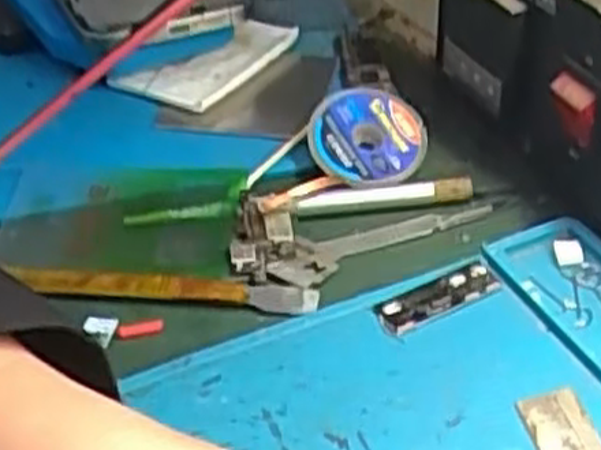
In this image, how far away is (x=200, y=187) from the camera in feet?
1.258

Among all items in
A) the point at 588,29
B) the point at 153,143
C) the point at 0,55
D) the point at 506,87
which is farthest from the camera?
the point at 0,55

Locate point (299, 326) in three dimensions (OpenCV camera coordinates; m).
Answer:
(0.000, 0.033, 0.328)

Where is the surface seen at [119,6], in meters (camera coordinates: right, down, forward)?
(-0.077, -0.095, 0.456)

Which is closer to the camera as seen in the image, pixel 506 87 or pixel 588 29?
pixel 588 29

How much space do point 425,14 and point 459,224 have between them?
146 mm

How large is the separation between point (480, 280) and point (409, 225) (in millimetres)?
39

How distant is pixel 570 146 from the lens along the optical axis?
0.348 metres

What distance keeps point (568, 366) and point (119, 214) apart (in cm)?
17.1

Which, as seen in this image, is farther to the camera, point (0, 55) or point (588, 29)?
point (0, 55)

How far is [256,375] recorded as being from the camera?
0.317m

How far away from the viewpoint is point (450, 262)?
347 millimetres

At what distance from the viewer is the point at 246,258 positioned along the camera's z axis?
1.156ft

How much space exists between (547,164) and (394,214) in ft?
0.198

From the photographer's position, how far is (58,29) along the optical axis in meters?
0.453

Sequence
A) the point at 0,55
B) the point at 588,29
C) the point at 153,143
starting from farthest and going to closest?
the point at 0,55 → the point at 153,143 → the point at 588,29

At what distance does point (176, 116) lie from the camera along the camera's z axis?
43.3 centimetres

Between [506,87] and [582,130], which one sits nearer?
[582,130]

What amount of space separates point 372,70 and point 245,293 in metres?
0.146

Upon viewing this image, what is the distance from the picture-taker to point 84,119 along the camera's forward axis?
42.4cm

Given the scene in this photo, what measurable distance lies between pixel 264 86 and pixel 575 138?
15.2 cm

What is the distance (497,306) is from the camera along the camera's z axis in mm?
330

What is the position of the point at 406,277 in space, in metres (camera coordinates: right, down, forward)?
(0.037, 0.018, 0.344)
